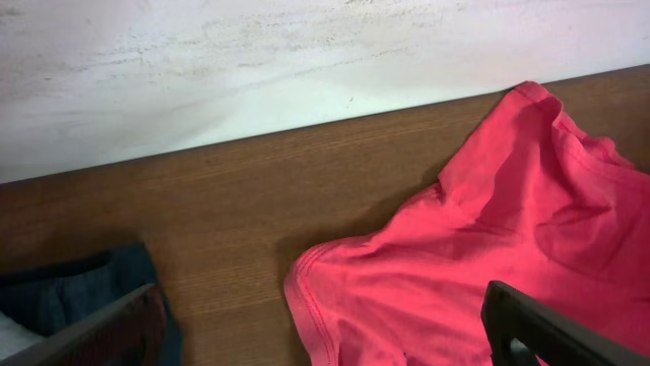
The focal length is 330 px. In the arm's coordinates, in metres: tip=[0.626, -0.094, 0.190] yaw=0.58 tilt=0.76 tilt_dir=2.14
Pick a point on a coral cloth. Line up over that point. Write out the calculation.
Coral cloth: pixel (529, 219)
Where the gripper would land: (322, 291)
Gap right in the image ≈ 0.181 m
Gap up in the image ≈ 0.062 m
Image right, in the arm's axes = (cos(yaw), sin(yaw)) = (cos(0.58), sin(0.58)) = (0.836, 0.548)
Image up, in the arm's axes = (-sin(yaw), cos(yaw)) = (-0.548, 0.836)
Move = gap right · image right + gap up · image up = 0.181 · (0.836, 0.548) + 0.062 · (-0.548, 0.836) = (0.117, 0.151) m
New position = tip + move = (0.626, -0.094) + (0.117, 0.151) = (0.743, 0.057) m
Distance to move = √(0.117² + 0.151²) = 0.191 m
Already lined up (within 0.02 m)? 0.191 ≥ 0.02, so no
